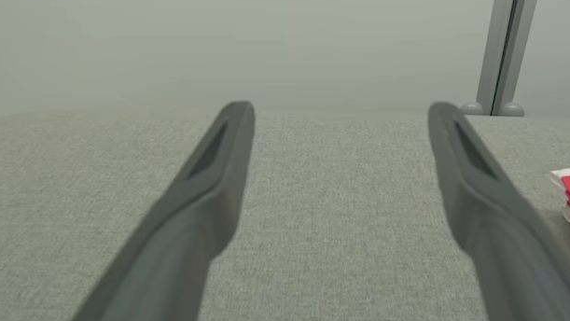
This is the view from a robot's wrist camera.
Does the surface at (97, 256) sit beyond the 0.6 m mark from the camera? No
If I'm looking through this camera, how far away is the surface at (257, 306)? About 0.268 m
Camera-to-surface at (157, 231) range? About 0.075 m
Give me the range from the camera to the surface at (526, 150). About 0.382 m
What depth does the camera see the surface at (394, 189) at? About 0.342 m
